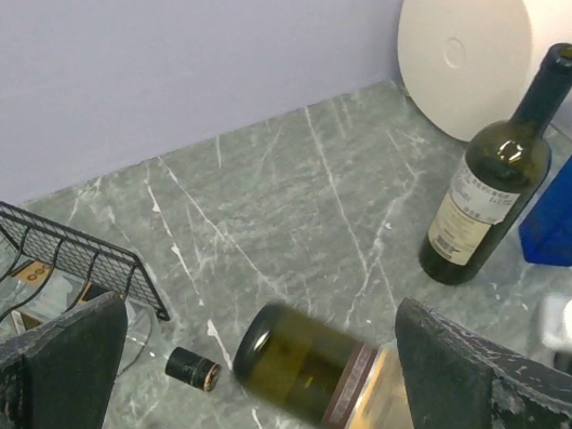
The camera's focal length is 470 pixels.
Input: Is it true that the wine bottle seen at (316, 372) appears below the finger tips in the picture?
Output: Yes.
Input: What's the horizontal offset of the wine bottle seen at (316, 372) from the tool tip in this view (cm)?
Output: That's 3.0 centimeters right.
